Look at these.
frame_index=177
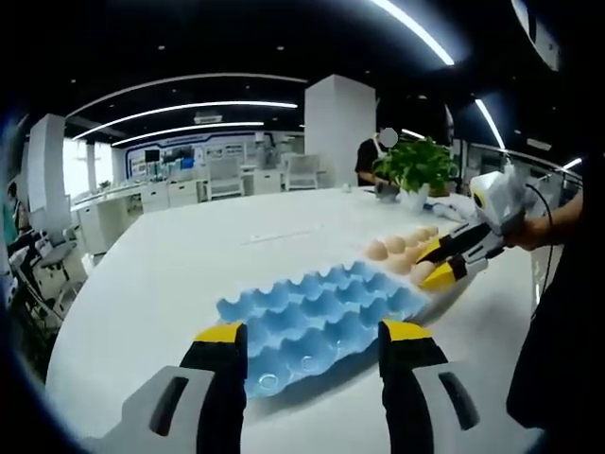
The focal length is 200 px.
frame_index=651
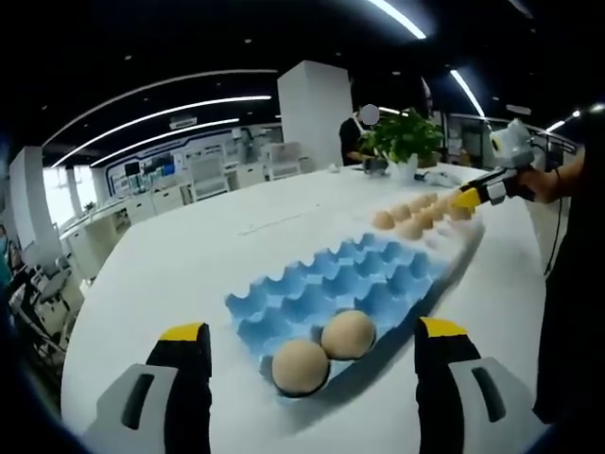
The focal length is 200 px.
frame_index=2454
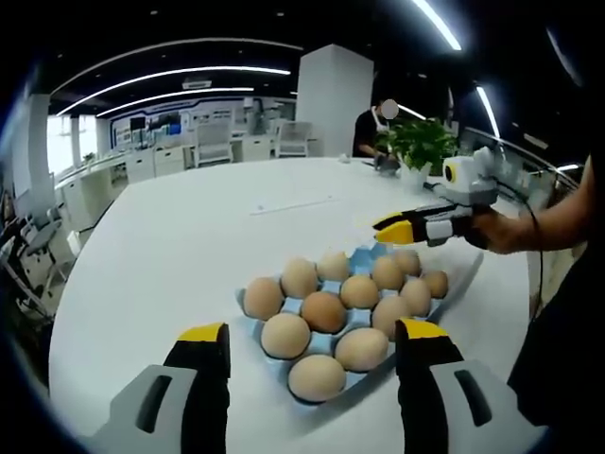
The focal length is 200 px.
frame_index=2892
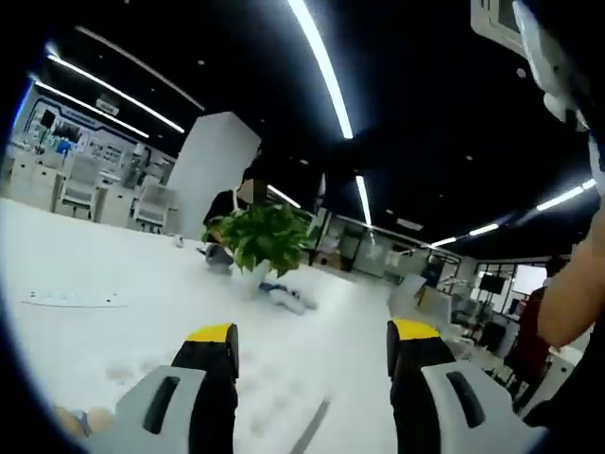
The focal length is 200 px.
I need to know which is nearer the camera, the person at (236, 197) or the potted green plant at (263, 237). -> The potted green plant
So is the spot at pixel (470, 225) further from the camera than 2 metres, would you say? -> Yes
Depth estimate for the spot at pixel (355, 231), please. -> 6.24 metres
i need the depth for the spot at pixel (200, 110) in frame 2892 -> 3.19 metres
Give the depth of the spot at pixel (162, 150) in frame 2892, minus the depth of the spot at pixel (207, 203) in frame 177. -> 3.88 metres
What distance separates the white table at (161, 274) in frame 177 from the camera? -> 0.33 metres
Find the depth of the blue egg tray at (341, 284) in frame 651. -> 0.22 metres
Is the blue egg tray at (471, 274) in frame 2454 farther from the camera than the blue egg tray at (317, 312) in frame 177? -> Yes
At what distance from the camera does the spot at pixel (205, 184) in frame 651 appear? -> 2.24 metres
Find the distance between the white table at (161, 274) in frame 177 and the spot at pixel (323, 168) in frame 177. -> 3.42 metres
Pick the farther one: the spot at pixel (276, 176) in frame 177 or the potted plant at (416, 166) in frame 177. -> The spot at pixel (276, 176) in frame 177
